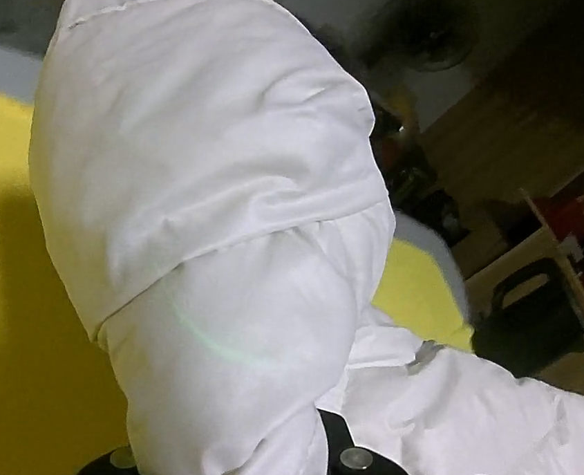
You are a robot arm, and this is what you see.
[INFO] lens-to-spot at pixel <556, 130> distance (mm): 1940
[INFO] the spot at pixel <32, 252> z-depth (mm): 259
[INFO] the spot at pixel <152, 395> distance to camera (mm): 77
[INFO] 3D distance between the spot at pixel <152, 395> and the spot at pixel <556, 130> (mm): 2453
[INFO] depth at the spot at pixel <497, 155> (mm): 2174
